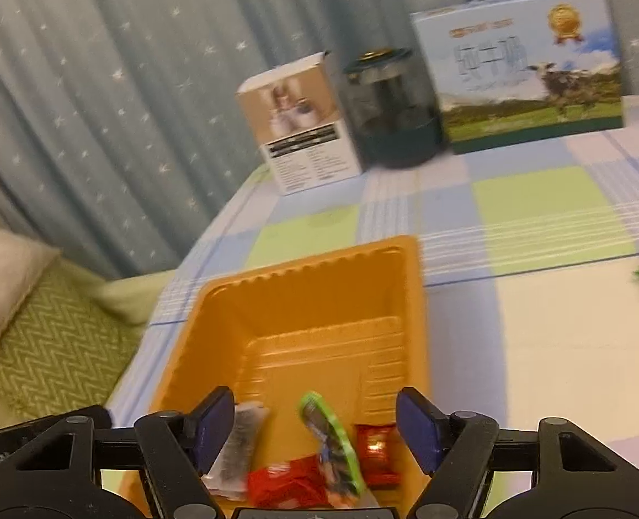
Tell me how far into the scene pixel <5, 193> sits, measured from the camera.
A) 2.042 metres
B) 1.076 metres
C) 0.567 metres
B
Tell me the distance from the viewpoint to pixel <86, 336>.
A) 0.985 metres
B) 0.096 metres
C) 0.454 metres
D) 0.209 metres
A
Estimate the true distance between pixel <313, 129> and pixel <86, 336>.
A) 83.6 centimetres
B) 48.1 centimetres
A
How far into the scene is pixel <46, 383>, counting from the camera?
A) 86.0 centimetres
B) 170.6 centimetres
A
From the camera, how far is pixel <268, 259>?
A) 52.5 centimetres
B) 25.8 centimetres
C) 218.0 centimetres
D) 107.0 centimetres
A
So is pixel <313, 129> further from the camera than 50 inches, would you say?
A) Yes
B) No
B
